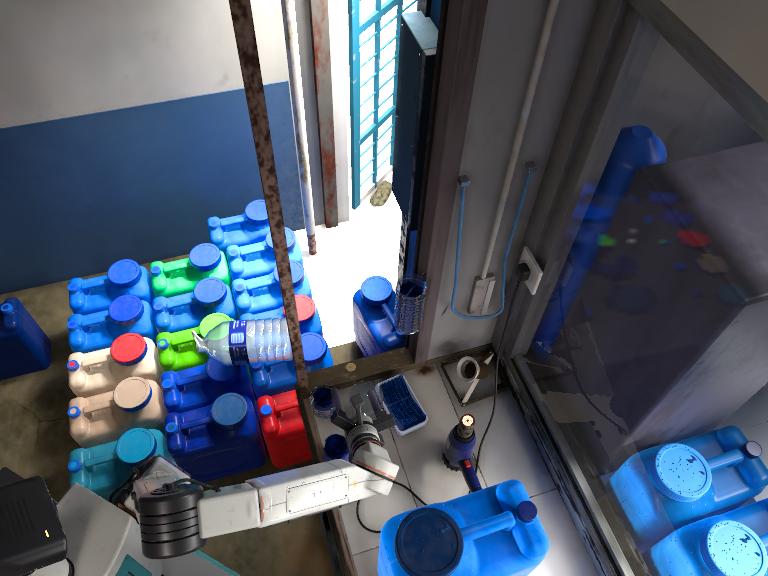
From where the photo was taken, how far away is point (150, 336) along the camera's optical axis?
2518 mm

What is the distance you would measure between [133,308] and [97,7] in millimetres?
1079

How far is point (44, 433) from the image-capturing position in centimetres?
256.5

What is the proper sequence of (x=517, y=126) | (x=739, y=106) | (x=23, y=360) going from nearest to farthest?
(x=739, y=106) → (x=517, y=126) → (x=23, y=360)

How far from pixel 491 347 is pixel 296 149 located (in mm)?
1438

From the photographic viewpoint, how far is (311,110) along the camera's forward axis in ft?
8.781

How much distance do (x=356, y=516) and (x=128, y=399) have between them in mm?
1080

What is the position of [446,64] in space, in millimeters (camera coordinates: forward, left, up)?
(1040, -104, 370)

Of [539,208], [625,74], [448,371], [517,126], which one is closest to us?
[625,74]

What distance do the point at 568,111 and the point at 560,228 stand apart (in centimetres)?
26.1

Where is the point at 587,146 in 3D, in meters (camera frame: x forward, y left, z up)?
(1.146, -0.372, 0.258)

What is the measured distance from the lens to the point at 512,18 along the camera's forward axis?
3.186 ft

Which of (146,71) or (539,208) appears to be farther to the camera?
(146,71)

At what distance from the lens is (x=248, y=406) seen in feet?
7.496

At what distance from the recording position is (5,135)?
7.655 feet

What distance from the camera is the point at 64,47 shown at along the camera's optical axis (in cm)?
215.1

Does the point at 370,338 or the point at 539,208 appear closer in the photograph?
the point at 539,208

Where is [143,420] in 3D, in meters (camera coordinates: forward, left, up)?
(2.263, 0.868, -0.478)

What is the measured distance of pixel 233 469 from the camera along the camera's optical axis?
7.992 ft

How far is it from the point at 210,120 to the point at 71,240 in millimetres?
887

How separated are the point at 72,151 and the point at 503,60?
2.034 m

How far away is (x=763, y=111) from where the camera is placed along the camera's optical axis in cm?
76.0

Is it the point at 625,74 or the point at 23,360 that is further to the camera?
the point at 23,360
